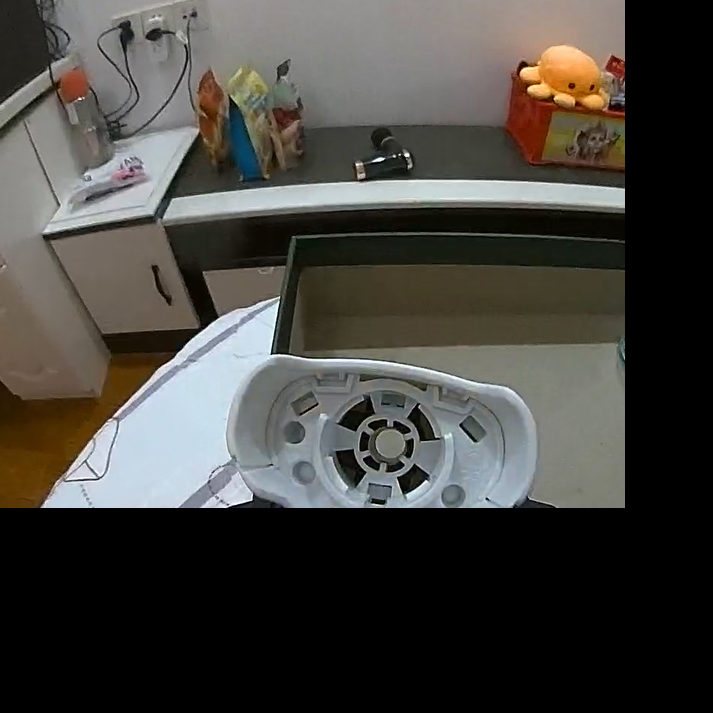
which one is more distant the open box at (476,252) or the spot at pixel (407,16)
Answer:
The spot at pixel (407,16)
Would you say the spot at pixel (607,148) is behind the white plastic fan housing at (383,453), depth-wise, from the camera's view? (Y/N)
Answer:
Y
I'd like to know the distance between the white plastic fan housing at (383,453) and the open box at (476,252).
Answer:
154 mm
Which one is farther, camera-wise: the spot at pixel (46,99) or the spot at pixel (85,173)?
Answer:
The spot at pixel (85,173)
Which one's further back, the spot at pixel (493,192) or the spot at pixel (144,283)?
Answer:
The spot at pixel (144,283)
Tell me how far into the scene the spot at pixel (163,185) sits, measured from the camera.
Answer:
971 mm
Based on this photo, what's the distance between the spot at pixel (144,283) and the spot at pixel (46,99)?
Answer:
515 mm
